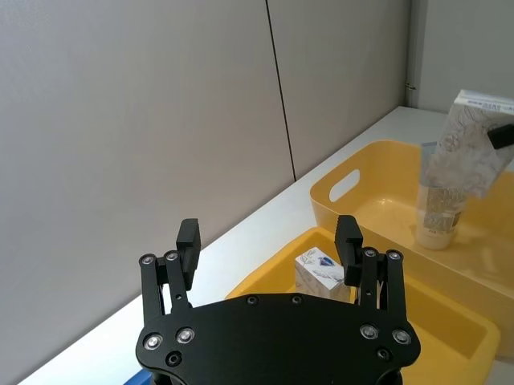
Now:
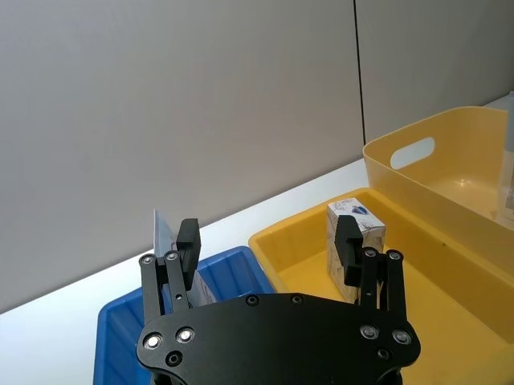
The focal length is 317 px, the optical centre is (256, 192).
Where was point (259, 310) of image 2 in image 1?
on the gripper
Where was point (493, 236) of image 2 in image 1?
[436, 272]
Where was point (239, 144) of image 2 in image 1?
[182, 195]
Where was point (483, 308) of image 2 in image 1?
[430, 324]
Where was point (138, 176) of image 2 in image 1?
[77, 251]
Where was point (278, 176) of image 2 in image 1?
[222, 216]
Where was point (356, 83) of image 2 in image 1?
[283, 118]
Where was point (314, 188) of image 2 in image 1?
[257, 221]
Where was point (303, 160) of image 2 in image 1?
[243, 196]
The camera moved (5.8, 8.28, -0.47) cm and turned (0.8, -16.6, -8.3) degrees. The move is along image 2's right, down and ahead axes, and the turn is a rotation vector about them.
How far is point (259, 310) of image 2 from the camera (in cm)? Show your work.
In image 1: it moves with the camera, so can't triangulate
Depth ~ 11.9 cm
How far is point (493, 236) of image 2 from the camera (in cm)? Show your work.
In image 1: (436, 272)
Lens distortion: small
Corrected for the turn = (436, 272) rotated by (-0.8, 16.6, 8.3) degrees = (568, 337)
Parallax in y = 337 - 236 = 101 px
Pixels from centre = 337 - 192 = 145 px
Depth = (focal length * move down - pixels from centre * move ahead) / parallax = (317 * 8.28 - 145 * (-0.47)) / 101 = (2624.76 - (-68.15)) / 101 = 2692.91 / 101 = 26.7 cm
